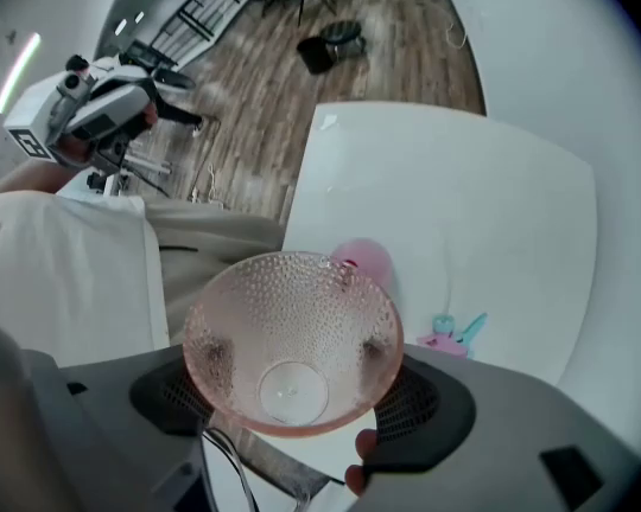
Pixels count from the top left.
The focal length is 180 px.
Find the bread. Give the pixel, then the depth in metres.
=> Bread not found.
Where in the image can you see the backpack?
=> Backpack not found.
What is the depth value of the white table at (455, 203) (metres)?
=> Approximately 0.26 m.
